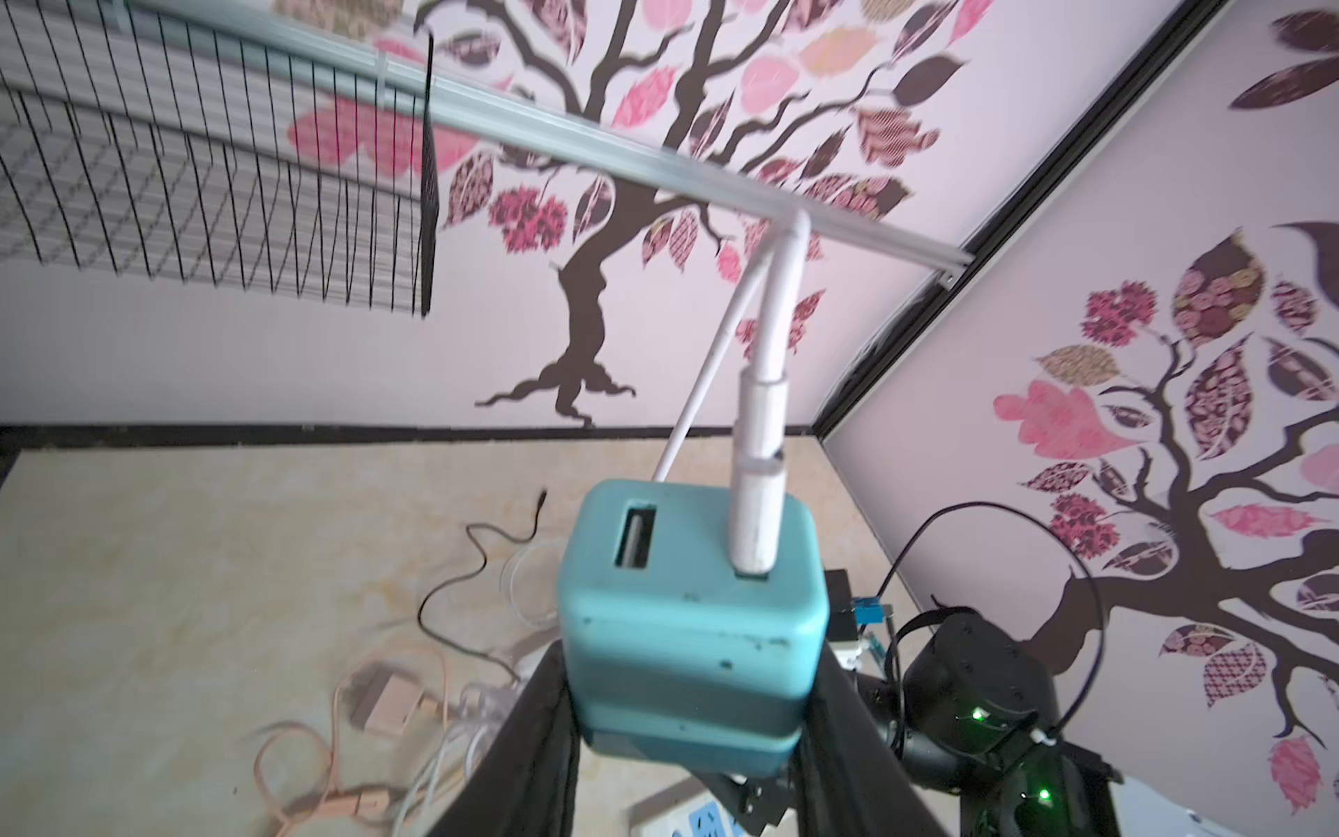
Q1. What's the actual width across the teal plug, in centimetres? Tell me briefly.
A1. Around 3.7 centimetres, I'd say.

